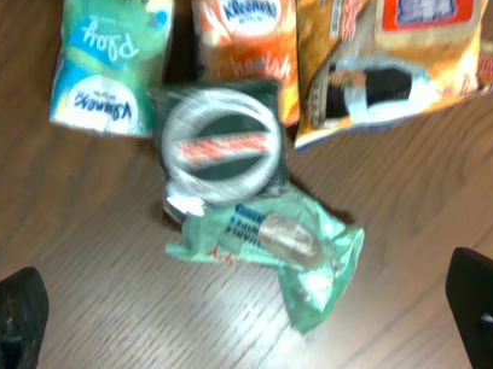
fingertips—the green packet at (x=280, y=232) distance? It measures 5.1 in.
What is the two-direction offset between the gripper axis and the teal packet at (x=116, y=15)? Shift 2.3 in left and 2.1 in up.
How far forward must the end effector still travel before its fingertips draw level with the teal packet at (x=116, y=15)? That'd be 4.8 in.
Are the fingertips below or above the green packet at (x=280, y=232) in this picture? The fingertips appear below the green packet at (x=280, y=232) in the picture.
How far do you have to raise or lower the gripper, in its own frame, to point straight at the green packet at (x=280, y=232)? The gripper should go 2.5 in down.
